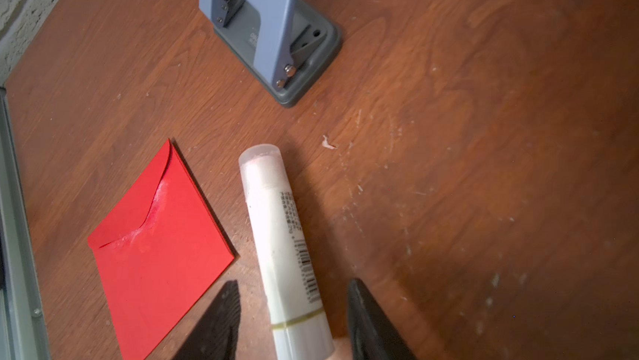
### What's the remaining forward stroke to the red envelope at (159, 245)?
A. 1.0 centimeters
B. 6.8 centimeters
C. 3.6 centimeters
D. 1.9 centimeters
B. 6.8 centimeters

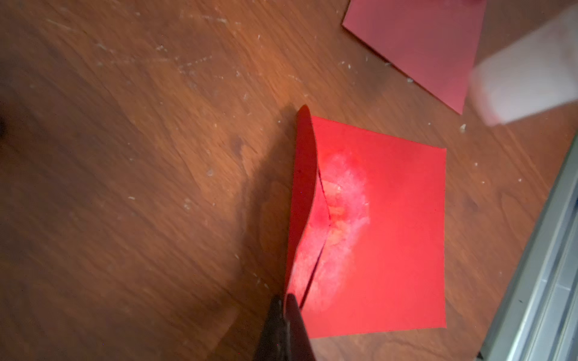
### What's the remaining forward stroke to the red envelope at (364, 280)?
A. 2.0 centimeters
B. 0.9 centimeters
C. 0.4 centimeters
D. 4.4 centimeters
A. 2.0 centimeters

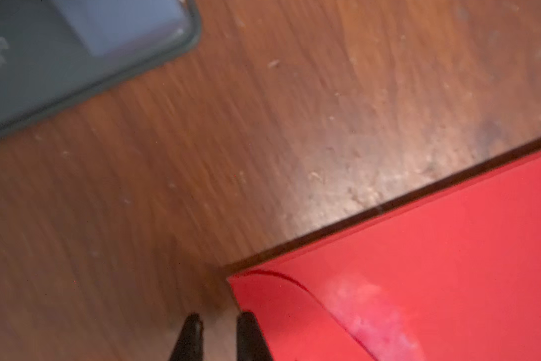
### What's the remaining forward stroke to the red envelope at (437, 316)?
1.0 centimeters

